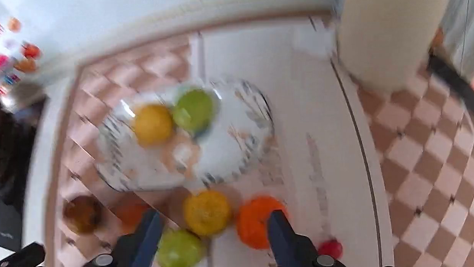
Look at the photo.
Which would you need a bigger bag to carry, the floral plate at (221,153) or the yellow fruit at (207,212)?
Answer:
The floral plate
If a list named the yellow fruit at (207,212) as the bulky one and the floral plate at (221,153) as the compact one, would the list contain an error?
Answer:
Yes
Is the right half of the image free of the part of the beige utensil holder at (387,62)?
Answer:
No
